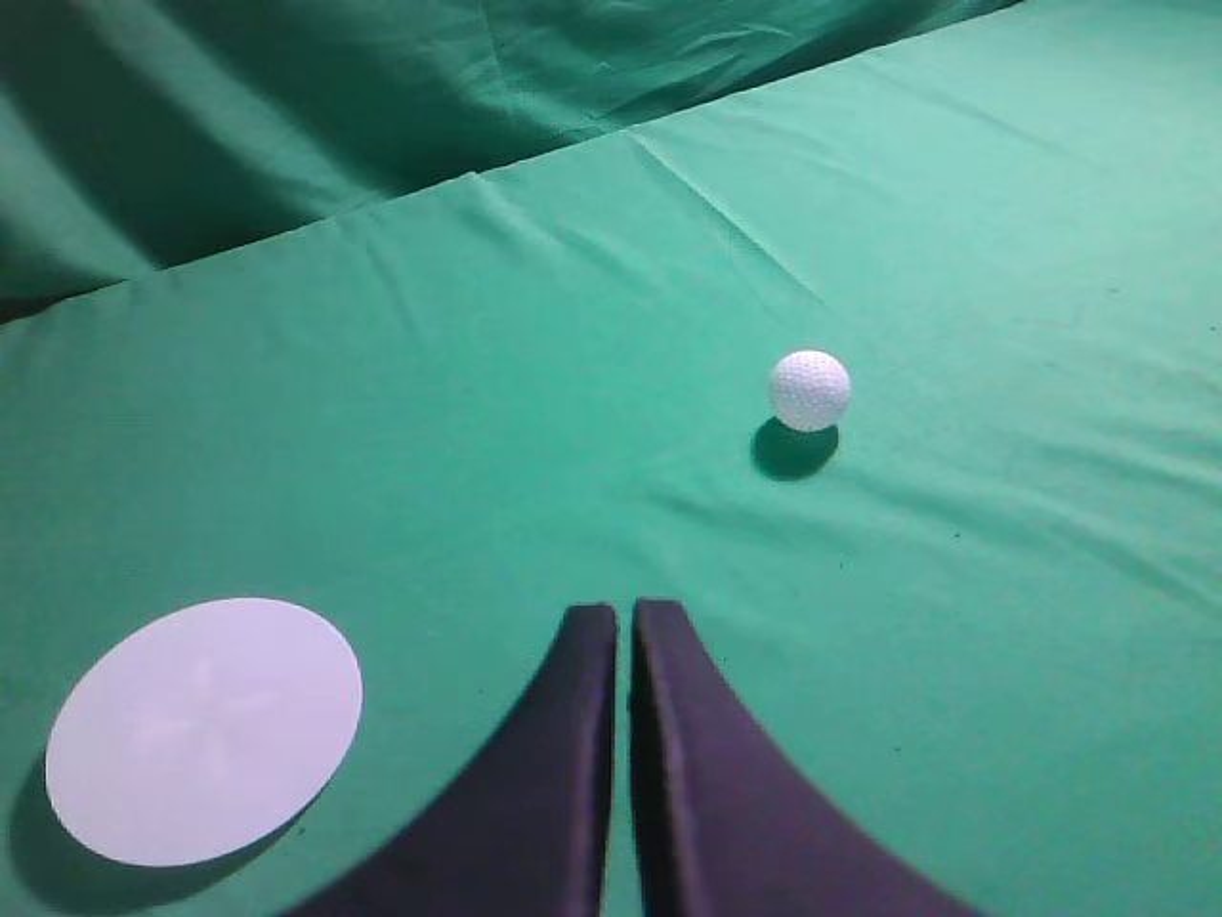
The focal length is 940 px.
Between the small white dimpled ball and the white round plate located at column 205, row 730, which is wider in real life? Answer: white round plate
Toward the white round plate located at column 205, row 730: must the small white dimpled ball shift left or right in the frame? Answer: left
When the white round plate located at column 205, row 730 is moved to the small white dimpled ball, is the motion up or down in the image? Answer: up
